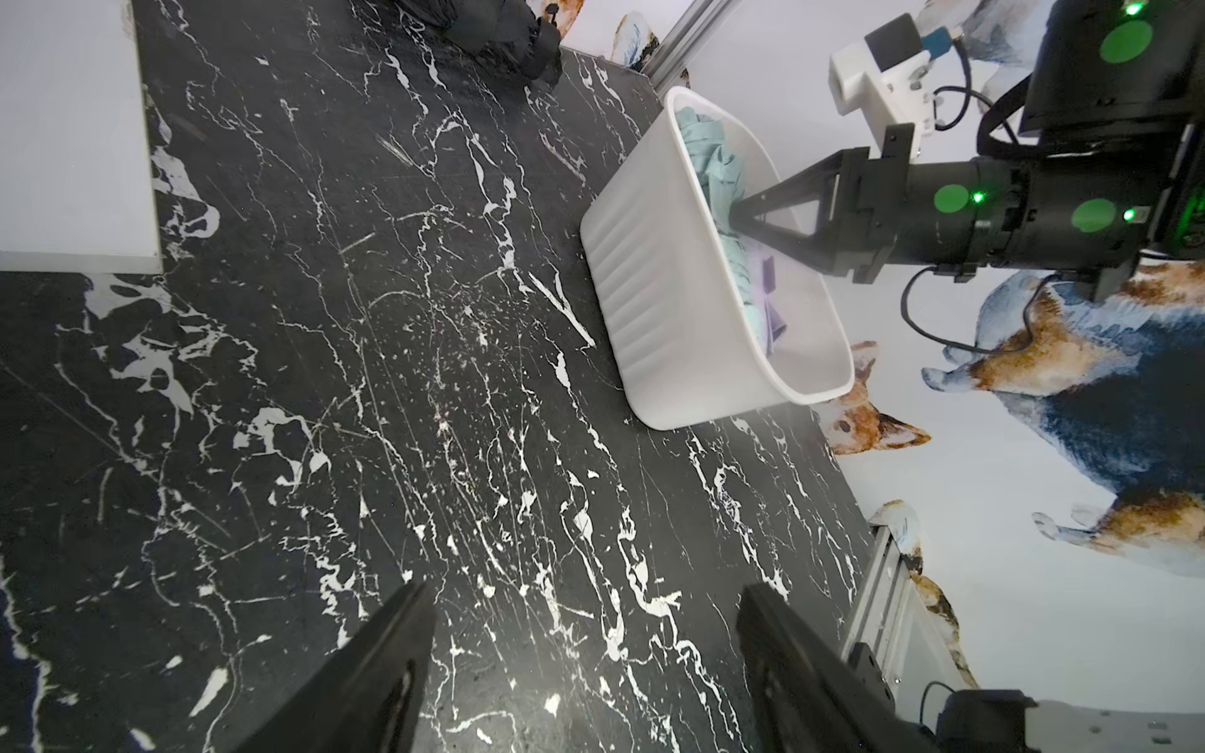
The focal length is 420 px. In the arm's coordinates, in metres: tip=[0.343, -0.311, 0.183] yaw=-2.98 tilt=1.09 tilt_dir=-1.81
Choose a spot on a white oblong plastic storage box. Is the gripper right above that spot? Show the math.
White oblong plastic storage box: at (696, 369)
Going straight down, the gripper lands at: (390, 607)
Gap right in the picture ≈ 0.152 m
Gap up in the picture ≈ 0.137 m
Picture right, in the arm's axes = (cos(yaw), sin(yaw)) = (cos(-2.98), sin(-2.98)) = (-0.987, -0.161)
Picture up, in the arm's axes = (-sin(yaw), cos(yaw)) = (0.161, -0.987)
Move = gap right · picture right + gap up · picture up = 0.152 · (-0.987, -0.161) + 0.137 · (0.161, -0.987) = (-0.128, -0.160) m
Target = tip + move = (0.343, -0.311) + (-0.128, -0.160) = (0.215, -0.471) m
Distance to move = √((-0.128)² + (-0.160)²) = 0.205 m
Lined up (within 0.02 m)? 0.205 ≥ 0.02, so no
